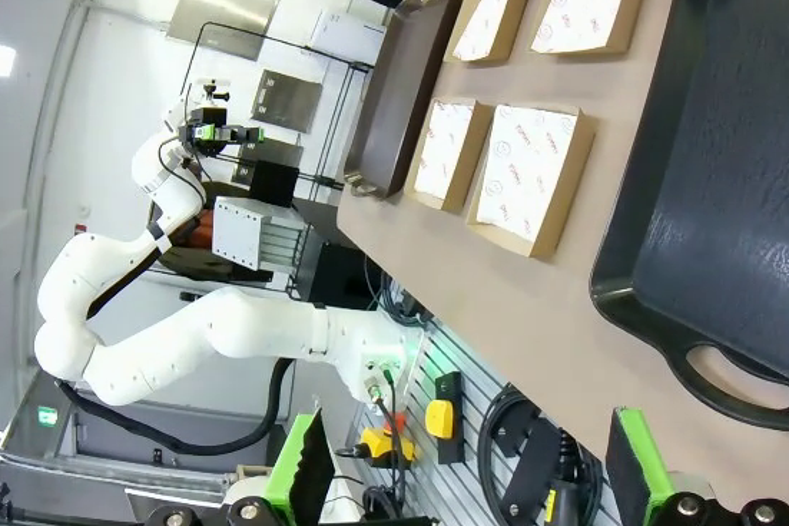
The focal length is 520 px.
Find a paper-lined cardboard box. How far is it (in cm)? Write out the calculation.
Position in the image: (457, 123)
Opposite edges: (431, 207), (465, 99)
Apparent size = sqrt((465 - 431)^2 + (207 - 99)^2) = 113 px
True size ≈ 14.9 cm
Depth = focal length * true size / apparent size = 520 * 14.9 / 113 = 68.6 cm
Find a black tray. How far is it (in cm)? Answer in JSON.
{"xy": [418, 33], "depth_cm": 88.6}
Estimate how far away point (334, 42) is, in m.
3.712
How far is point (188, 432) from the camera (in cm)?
401.0
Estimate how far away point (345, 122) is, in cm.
413.2
